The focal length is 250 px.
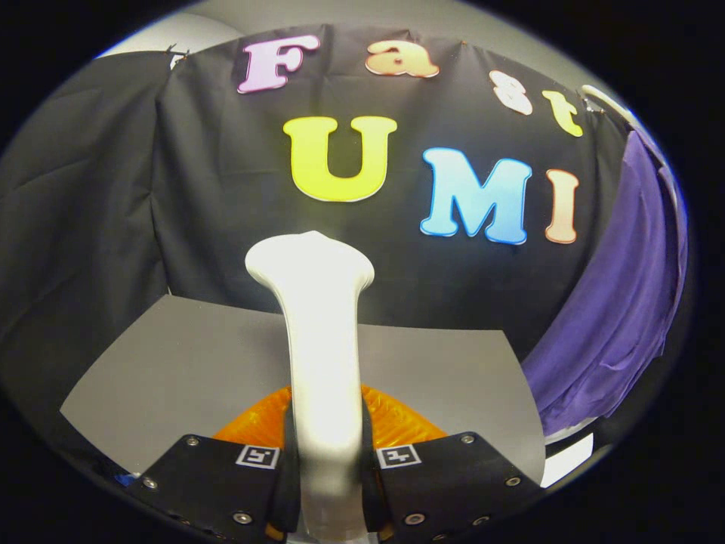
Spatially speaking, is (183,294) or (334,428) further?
(183,294)

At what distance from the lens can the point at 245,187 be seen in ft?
2.039

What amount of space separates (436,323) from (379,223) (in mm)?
450

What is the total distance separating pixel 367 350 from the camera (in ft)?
0.900

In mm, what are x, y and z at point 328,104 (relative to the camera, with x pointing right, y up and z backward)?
(-76, 561, -559)

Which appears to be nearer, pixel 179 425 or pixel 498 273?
pixel 179 425

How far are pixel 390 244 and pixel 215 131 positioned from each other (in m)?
0.680

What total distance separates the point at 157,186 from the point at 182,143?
0.603 feet

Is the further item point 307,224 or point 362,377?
point 307,224

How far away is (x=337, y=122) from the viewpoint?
58.6 cm

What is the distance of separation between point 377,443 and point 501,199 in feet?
2.640

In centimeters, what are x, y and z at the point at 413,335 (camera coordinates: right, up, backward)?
(6.7, -9.3, -30.6)

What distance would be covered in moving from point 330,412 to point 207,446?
5.7cm

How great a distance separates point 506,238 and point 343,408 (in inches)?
31.80

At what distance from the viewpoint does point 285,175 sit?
2.060 feet

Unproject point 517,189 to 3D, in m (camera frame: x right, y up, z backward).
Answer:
(0.507, 0.303, -0.638)

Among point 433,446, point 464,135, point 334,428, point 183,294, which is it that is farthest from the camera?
point 183,294

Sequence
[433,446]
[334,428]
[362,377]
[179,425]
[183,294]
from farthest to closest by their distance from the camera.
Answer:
[183,294]
[362,377]
[179,425]
[334,428]
[433,446]

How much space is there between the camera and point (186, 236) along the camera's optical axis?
0.647 metres

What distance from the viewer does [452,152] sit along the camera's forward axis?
2.046ft

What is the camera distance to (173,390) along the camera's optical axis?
167 millimetres

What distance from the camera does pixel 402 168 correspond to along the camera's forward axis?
65.9cm

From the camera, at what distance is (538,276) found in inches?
29.61
